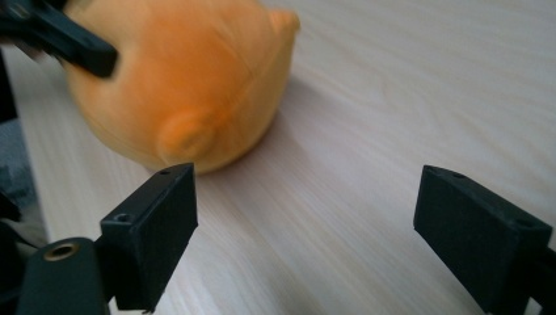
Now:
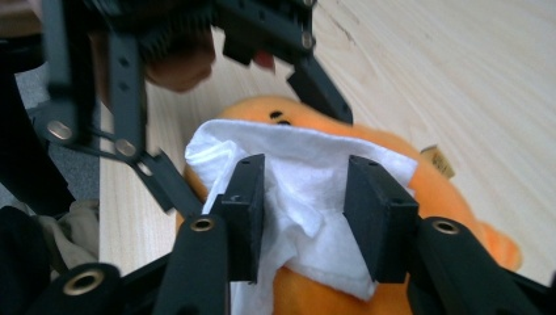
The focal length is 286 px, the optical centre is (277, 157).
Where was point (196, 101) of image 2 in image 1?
hidden
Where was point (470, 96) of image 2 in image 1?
out of view
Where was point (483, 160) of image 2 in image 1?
[328, 28]
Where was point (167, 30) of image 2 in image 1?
out of view
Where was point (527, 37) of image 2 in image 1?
out of view
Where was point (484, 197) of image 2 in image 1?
[330, 48]
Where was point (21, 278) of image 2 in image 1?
out of view
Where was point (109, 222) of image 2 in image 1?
[37, 156]
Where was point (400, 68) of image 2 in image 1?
out of view
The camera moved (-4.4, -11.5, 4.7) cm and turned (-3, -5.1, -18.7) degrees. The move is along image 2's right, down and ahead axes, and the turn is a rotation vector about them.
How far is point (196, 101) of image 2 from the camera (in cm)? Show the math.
Match in image 1: hidden, so can't triangulate
Depth ≈ 25.9 cm
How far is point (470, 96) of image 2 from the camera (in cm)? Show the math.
Match in image 1: out of view, so can't triangulate
Depth ≈ 25.6 cm
